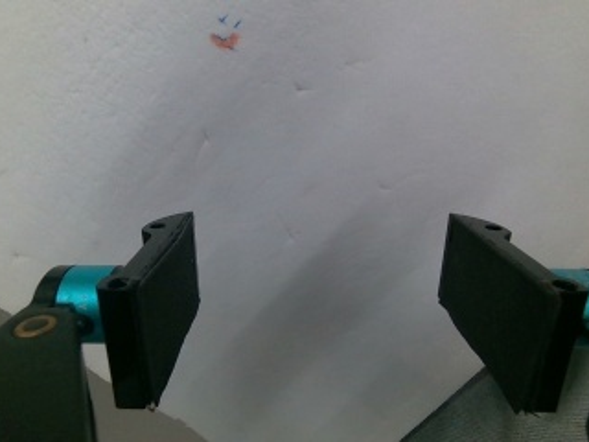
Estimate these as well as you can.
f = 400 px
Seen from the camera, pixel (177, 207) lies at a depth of 13.6 cm.
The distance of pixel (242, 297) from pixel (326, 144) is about 6.0 cm.
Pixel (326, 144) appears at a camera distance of 13.0 cm.
